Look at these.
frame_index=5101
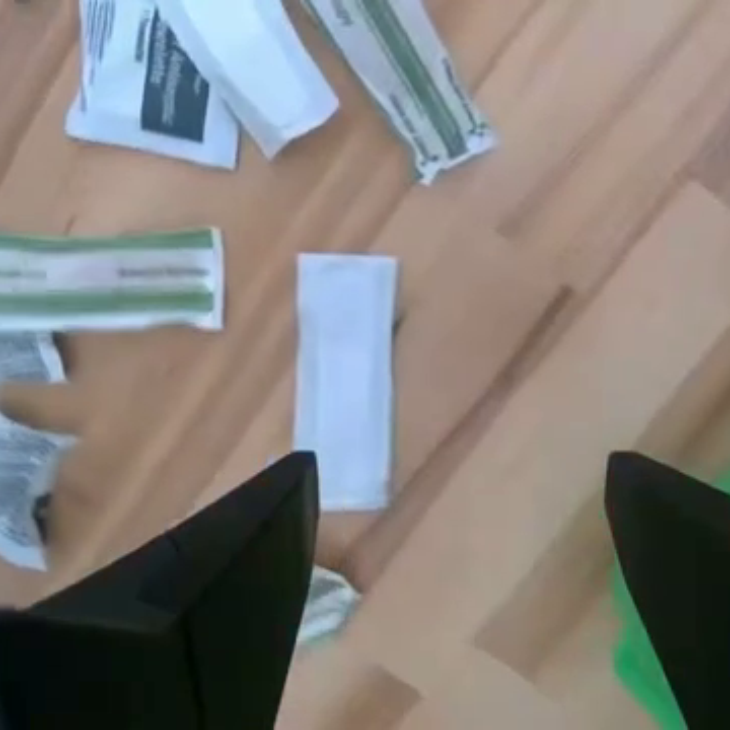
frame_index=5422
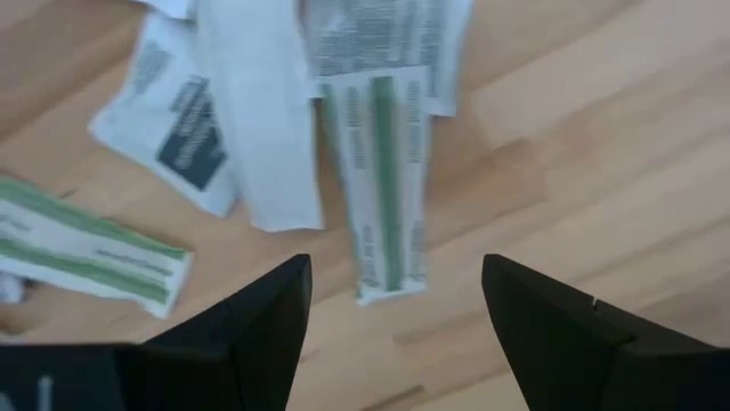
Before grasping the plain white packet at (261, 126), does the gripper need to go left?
yes
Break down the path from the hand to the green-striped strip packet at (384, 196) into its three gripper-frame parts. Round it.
0 cm left, 1 cm up, 3 cm forward
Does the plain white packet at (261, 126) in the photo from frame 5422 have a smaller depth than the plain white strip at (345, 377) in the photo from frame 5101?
yes
